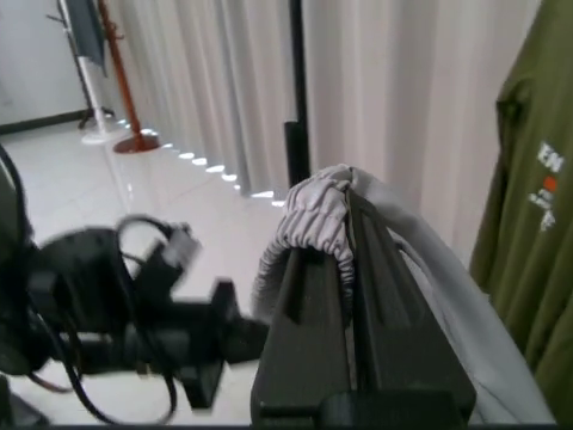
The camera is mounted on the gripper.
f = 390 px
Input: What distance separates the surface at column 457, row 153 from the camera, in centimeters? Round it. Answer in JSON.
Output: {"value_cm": 122}
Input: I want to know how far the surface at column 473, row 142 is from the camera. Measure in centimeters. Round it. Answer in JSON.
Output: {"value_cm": 116}
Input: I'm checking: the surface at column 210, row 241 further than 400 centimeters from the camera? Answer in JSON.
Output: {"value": false}
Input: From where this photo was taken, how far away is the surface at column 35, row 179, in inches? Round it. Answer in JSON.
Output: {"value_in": 113}
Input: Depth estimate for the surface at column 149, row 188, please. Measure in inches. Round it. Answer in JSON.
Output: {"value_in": 97}
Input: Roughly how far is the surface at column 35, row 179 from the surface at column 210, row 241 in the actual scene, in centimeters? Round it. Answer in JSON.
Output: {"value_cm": 187}
